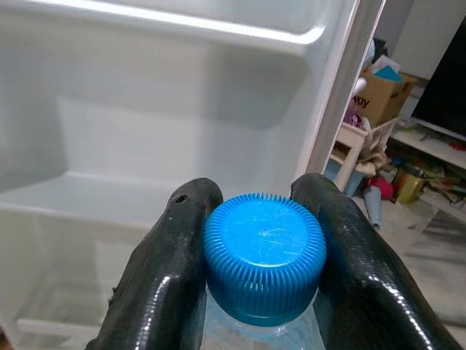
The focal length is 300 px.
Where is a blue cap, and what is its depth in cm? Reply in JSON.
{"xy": [264, 242], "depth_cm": 6.9}
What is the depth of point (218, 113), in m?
0.313
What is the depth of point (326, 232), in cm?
7.2
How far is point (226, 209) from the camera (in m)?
0.078
